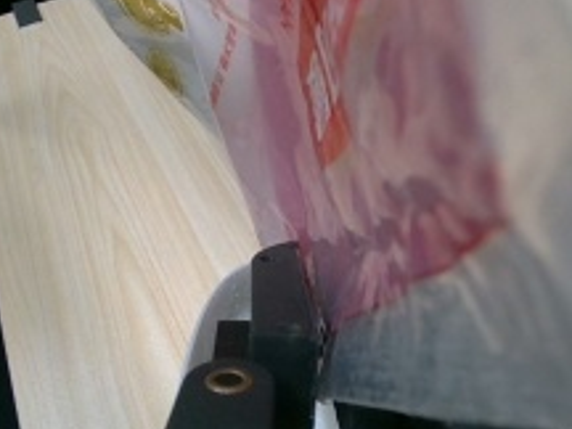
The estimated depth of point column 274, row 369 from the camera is 3.2 inches.
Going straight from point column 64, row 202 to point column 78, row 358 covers 4.3 inches.
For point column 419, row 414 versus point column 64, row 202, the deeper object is point column 64, row 202.
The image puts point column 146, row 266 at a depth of 11.5 inches.
